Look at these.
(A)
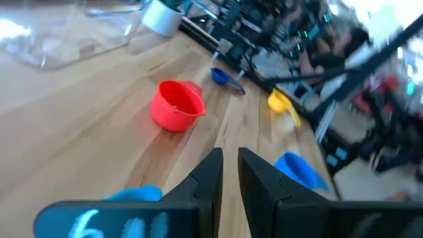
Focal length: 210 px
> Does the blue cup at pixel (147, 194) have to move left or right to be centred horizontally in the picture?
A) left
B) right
B
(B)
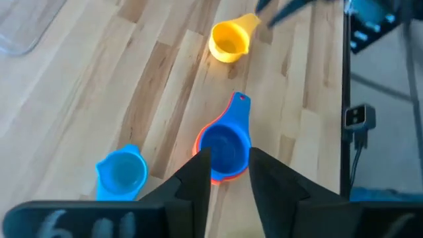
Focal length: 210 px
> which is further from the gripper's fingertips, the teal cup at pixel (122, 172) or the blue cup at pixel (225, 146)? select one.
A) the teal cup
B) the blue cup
A
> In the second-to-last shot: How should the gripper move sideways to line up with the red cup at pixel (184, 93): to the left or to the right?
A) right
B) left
B
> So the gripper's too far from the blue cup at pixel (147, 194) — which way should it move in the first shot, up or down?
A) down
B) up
A
